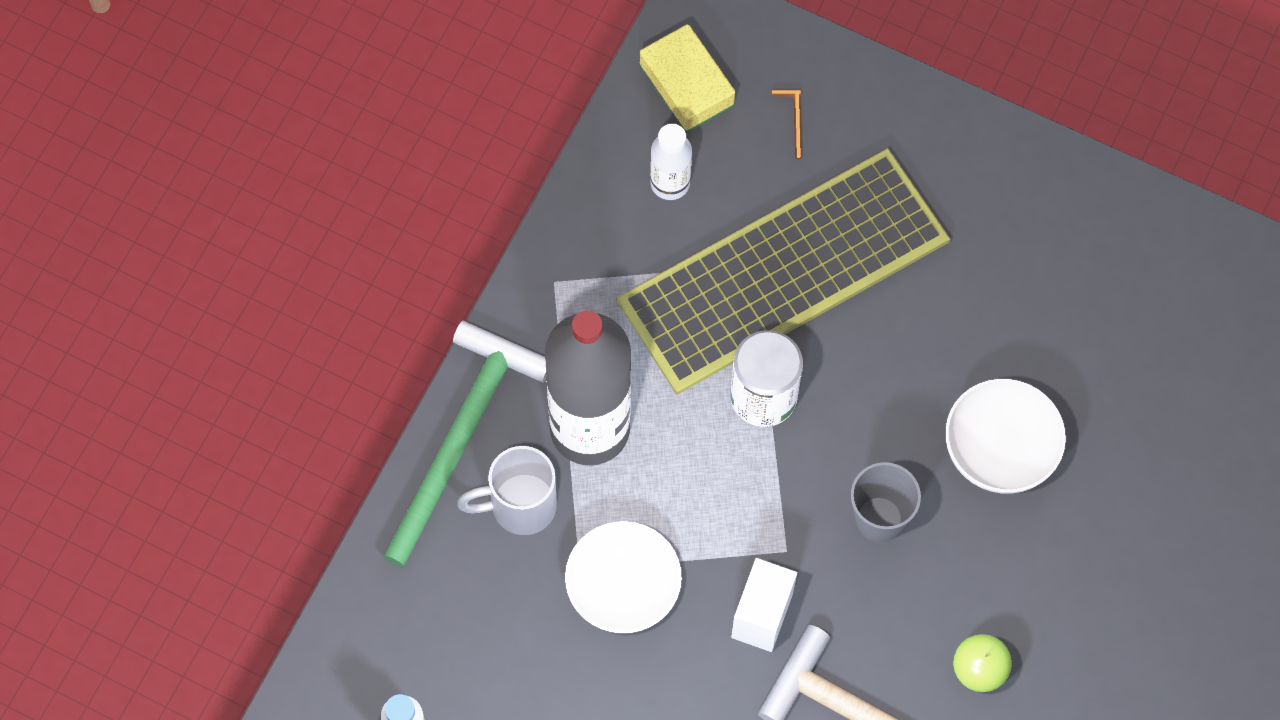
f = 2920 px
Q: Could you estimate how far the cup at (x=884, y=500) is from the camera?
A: Roughly 10.4 feet.
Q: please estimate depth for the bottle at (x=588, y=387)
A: Roughly 9.7 feet.
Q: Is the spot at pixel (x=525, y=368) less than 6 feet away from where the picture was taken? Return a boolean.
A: False
